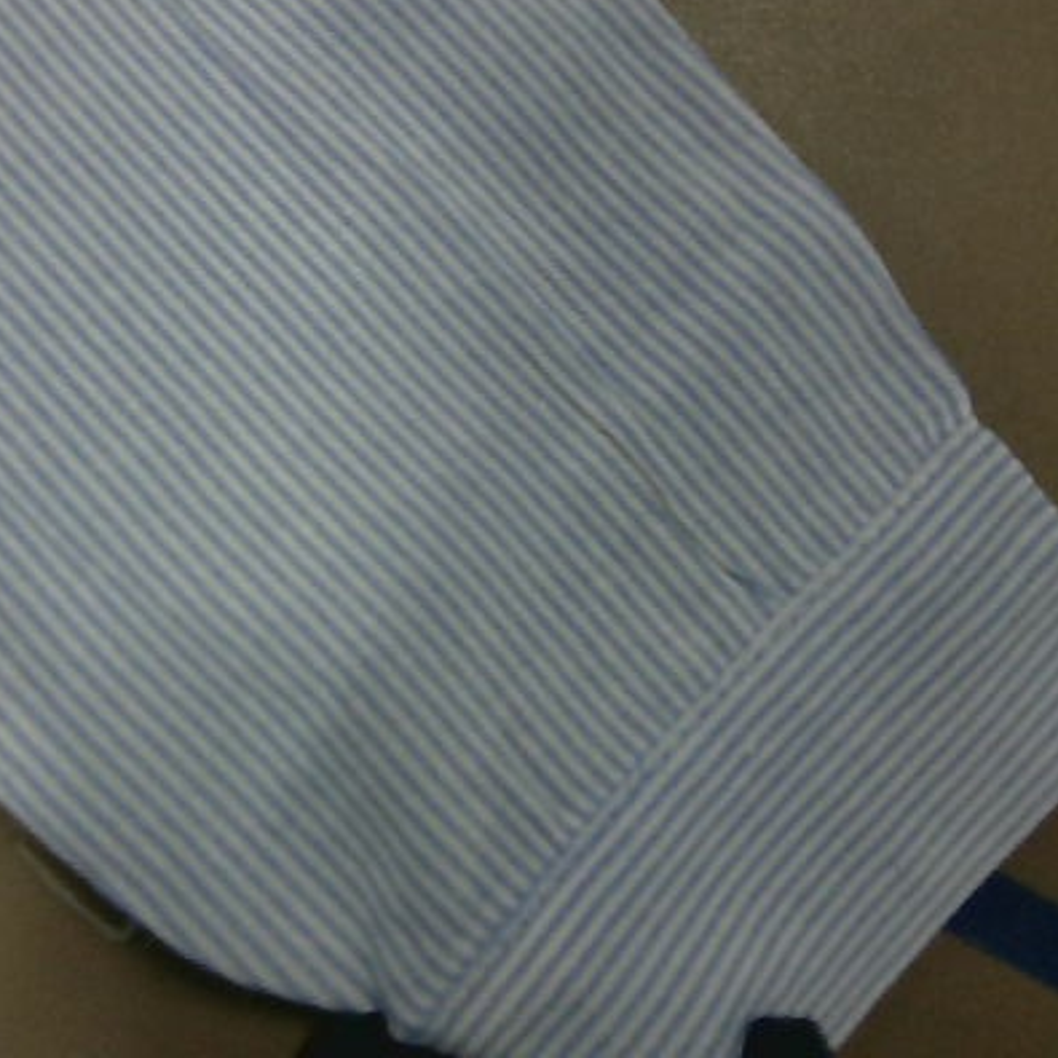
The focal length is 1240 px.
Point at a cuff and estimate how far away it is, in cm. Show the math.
Pixel: (925, 703)
Edges: (684, 719), (925, 939)
Span in pixels = √((925 - 684)² + (939 - 719)²) = 326 px
True span ≈ 4.0 cm
Distance = focal length × true span / span in pixels = 1240 × 4.0 / 326 = 15.2 cm
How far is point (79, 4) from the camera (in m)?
0.163
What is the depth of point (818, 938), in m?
0.149
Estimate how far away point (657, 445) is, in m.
0.157
